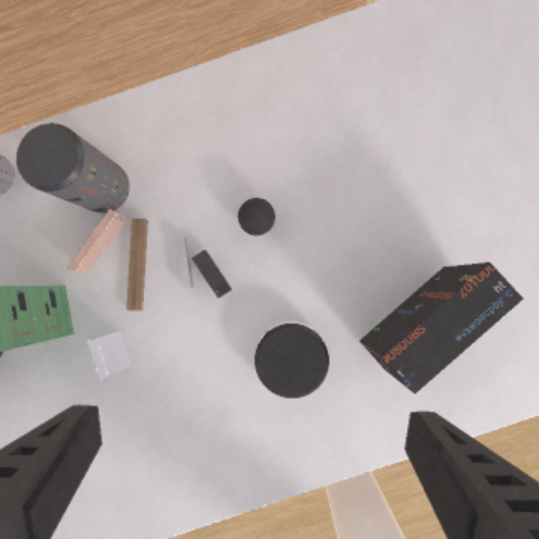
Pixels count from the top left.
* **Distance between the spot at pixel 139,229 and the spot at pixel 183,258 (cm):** 7
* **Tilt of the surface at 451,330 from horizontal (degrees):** 0
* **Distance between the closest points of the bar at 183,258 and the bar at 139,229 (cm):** 4
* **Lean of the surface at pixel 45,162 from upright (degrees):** 90
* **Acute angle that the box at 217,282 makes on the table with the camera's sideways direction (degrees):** 56
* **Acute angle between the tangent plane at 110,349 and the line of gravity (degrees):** 0
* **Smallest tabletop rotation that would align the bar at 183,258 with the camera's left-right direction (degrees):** 81
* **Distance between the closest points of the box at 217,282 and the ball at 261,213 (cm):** 5
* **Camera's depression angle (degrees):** 87
